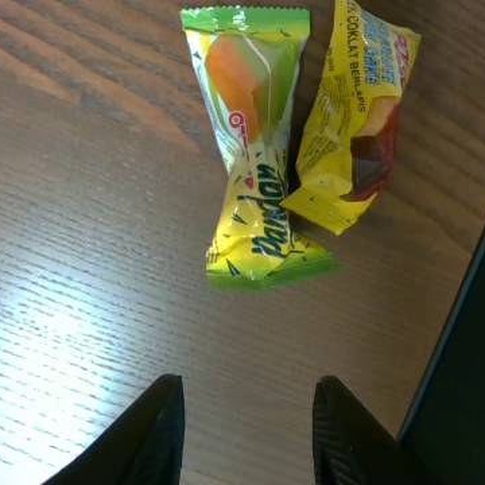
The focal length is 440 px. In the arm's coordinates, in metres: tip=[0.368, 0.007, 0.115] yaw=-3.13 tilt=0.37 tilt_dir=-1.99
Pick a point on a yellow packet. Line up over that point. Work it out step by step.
Yellow packet: pixel (345, 159)
Going straight down, the gripper lands at: (204, 279)
Error right in the picture ≈ 0.057 m
Error up in the picture ≈ 0.057 m
Picture right, in the arm's axes = (cos(yaw), sin(yaw)) = (cos(-3.13), sin(-3.13)) = (-1.000, -0.012)
Picture up, in the arm's axes = (-sin(yaw), cos(yaw)) = (0.012, -1.000)
Move = error right * picture right + error up * picture up = 0.057 * (-1.000, -0.012) + 0.057 * (0.012, -1.000) = (-0.056, -0.058) m
New position = tip + move = (0.368, 0.007) + (-0.056, -0.058) = (0.312, -0.051) m
Length of the move = sqrt((-0.056)^2 + (-0.058)^2) = 0.081 m
Lined up before moving (within 0.02 m)? 0.081 >= 0.02, so no
